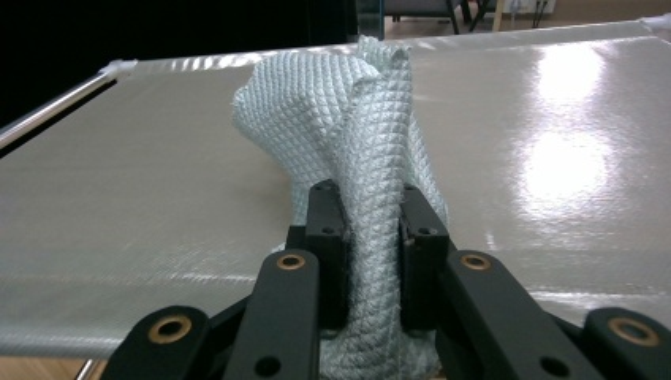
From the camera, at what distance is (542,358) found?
0.154 ft

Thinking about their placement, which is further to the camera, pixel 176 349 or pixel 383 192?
pixel 383 192

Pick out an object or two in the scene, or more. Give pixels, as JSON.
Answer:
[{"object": "cloth", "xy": [360, 119]}, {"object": "glossy top shelf sheet", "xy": [554, 143]}]

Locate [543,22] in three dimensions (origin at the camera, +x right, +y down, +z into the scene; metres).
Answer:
(0.781, -0.624, 1.276)

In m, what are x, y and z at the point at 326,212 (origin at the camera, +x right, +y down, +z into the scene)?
(-0.002, 0.006, 0.082)

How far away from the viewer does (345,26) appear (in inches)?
58.04

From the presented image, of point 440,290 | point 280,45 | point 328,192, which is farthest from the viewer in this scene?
point 280,45

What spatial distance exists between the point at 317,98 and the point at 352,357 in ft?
0.217

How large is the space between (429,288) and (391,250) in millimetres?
12

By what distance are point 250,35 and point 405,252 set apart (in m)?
1.563

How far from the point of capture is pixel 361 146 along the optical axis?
0.278 ft

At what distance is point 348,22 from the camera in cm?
149.7

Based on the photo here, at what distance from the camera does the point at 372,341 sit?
7.4cm

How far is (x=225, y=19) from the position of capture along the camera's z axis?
4.540ft

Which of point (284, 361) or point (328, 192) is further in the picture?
point (328, 192)

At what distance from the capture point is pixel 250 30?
4.691 feet

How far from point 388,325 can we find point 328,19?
1.569 meters

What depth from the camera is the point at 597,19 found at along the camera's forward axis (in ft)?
3.937
